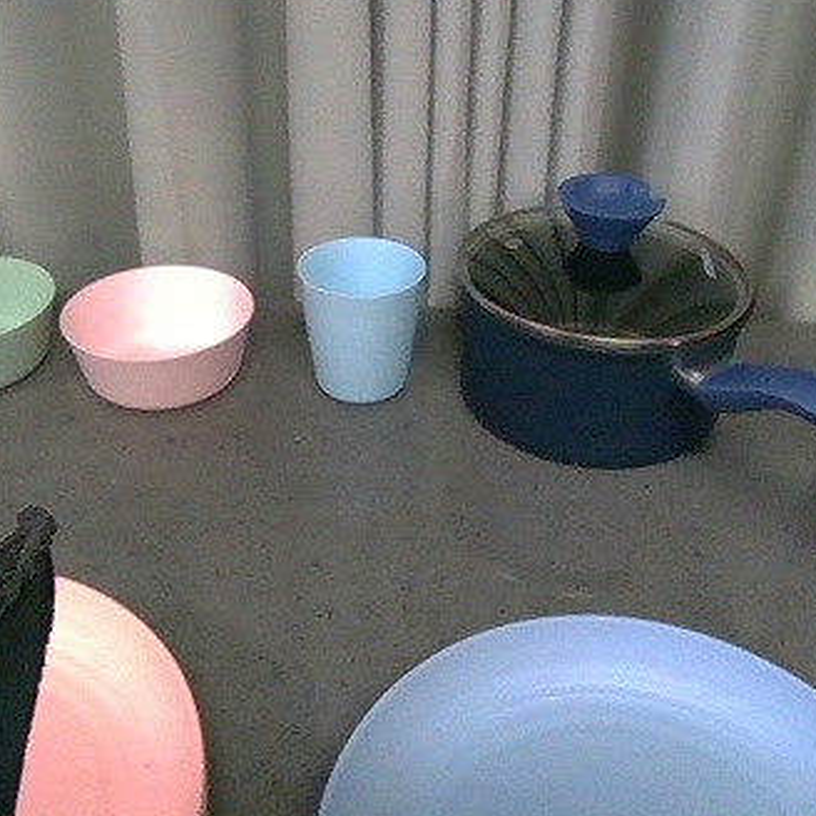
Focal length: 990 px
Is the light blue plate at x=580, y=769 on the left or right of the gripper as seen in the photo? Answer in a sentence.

To line up with the light blue plate at x=580, y=769, the gripper must shift right.

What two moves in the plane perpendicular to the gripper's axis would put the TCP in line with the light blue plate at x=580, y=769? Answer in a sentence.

In the gripper's own frame, pointing the fingers straight at the light blue plate at x=580, y=769 calls for a shift of 2.8 inches to the right and 10.5 inches down.

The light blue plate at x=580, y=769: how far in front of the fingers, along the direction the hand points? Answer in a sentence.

In the pointing direction, the distance still to close between the jaws and the light blue plate at x=580, y=769 is 6.7 inches.

